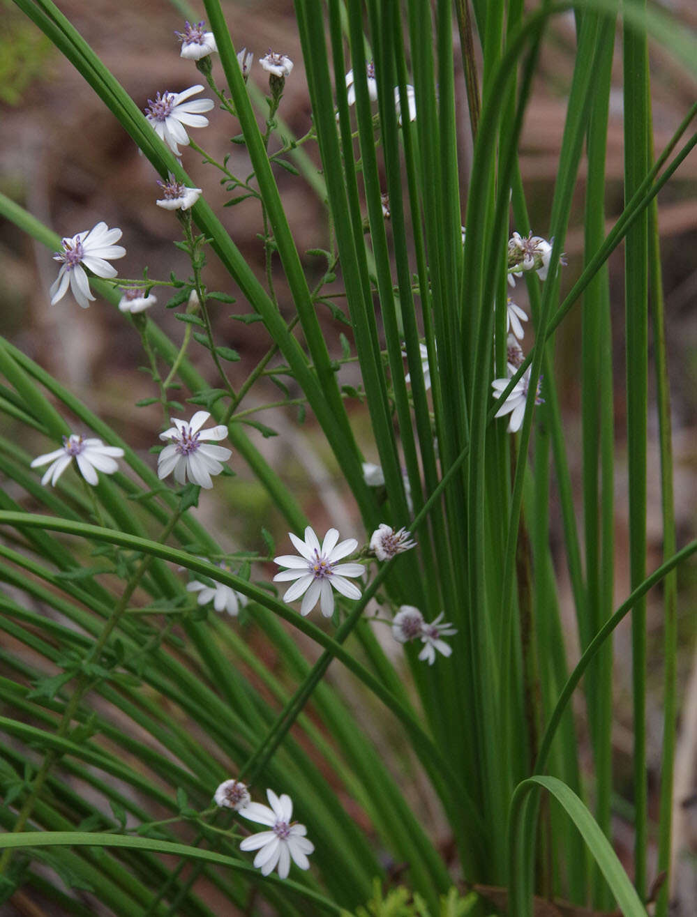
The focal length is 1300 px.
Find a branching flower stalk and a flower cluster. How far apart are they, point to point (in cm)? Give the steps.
Branching flower stalk: pixel (201, 289), depth ~ 28.7 cm
Flower cluster: pixel (277, 824), depth ~ 31.8 cm
Offset in the image plane ~ 12.8 cm
Depth offset = 31.8 - 28.7 = 3.1 cm
Distance = sqrt(offset in the image plane**2 + depth offset**2) = sqrt(12.8**2 + 3.1**2) = 13.2 cm
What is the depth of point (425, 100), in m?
0.29
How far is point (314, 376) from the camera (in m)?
0.31
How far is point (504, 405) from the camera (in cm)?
30.5
